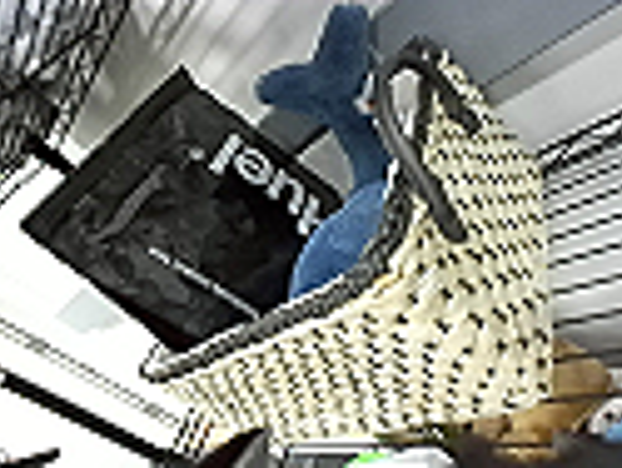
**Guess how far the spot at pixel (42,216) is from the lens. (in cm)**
The distance between the lens and the spot at pixel (42,216) is 43.9 cm.

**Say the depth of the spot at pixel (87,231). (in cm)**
From the viewpoint of this photo, the spot at pixel (87,231) is 45.1 cm away.

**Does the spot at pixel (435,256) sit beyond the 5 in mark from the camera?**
Yep.

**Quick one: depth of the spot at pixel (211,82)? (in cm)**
In camera coordinates, the spot at pixel (211,82) has a depth of 62.8 cm.

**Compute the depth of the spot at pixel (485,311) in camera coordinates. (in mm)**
Seen from the camera, the spot at pixel (485,311) lies at a depth of 291 mm.

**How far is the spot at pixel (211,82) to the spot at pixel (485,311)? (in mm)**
In the real scene, the spot at pixel (211,82) and the spot at pixel (485,311) are separated by 504 mm, point to point.

